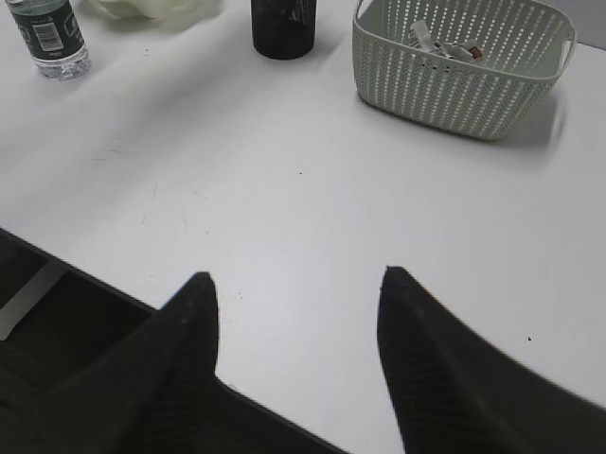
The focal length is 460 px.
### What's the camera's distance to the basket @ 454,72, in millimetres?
426 mm or so.

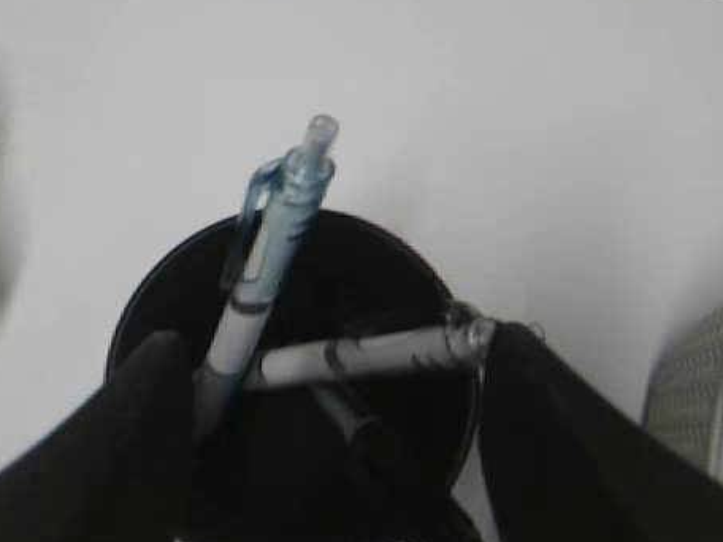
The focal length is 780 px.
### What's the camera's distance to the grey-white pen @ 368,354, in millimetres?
181 mm or so.

